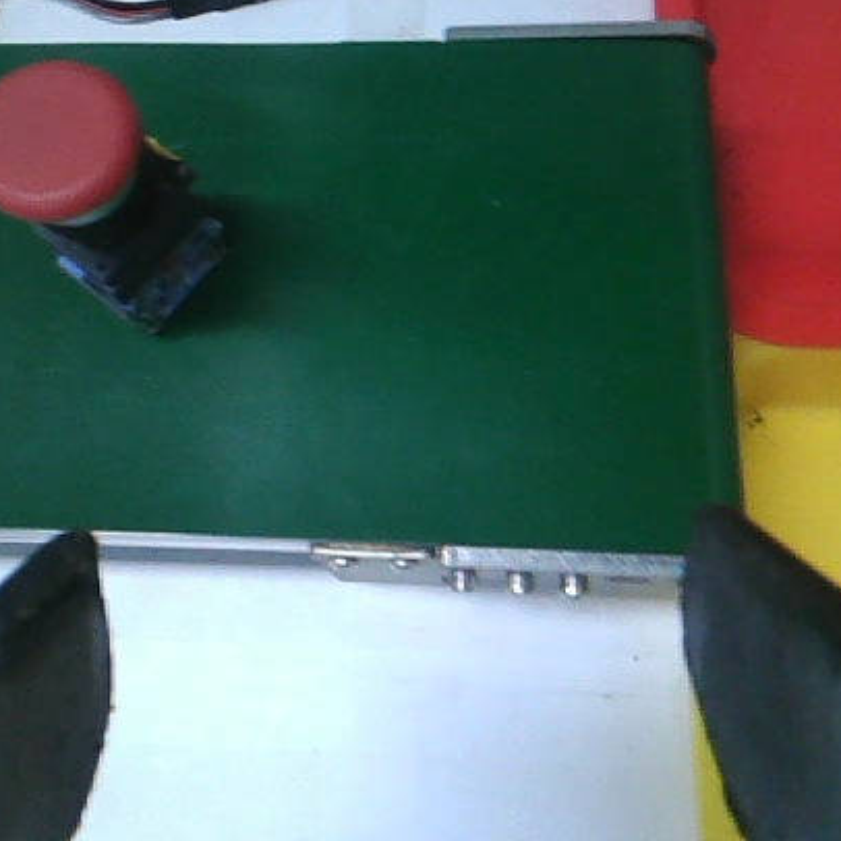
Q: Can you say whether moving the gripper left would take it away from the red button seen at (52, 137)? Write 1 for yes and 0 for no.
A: 0
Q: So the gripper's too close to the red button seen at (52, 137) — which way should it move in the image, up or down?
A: Down.
